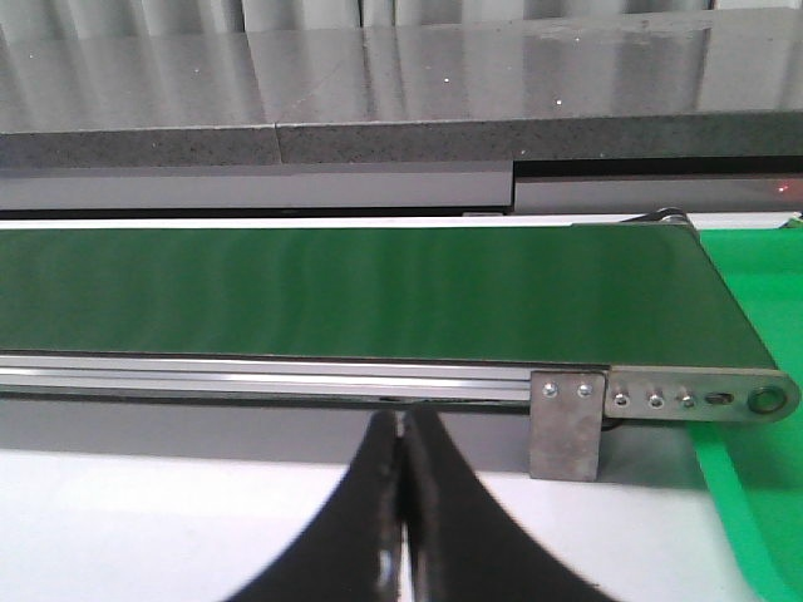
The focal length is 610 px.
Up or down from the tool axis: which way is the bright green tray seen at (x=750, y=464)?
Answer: Down.
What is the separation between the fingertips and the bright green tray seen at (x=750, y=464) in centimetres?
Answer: 27.0 centimeters.
